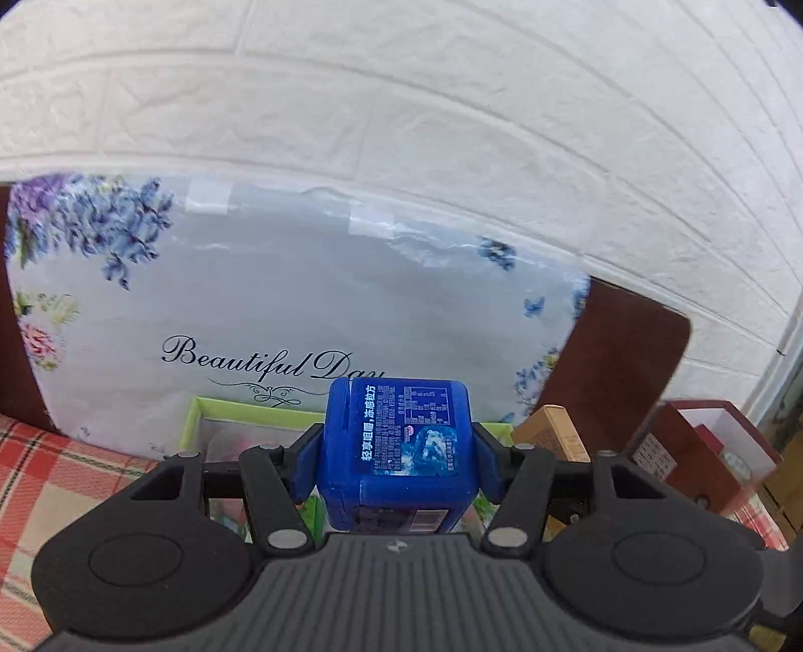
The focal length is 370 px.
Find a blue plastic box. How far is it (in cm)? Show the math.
Location: (397, 467)
Edge pixels: (320, 455), (474, 455)
Size in the image = 474 − 320 = 154 px
Real size ≈ 5.3 cm
Depth = focal length × real size ÷ size in the image = 370 × 5.3 ÷ 154 = 12.7 cm
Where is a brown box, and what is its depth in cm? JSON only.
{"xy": [673, 451], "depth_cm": 39.7}
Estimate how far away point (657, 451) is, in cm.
42.4
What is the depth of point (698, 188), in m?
0.275
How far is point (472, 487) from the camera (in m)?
0.117
